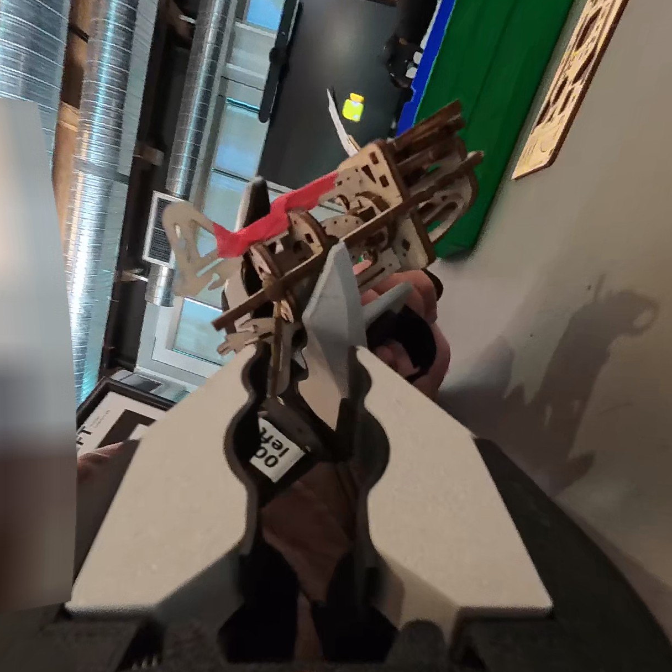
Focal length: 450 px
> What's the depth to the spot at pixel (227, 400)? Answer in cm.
10.3 cm
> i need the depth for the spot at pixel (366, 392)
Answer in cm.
11.1 cm
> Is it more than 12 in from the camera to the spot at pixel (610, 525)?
No
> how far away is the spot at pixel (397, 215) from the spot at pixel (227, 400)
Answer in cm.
8.9 cm
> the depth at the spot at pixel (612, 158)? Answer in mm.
253 mm
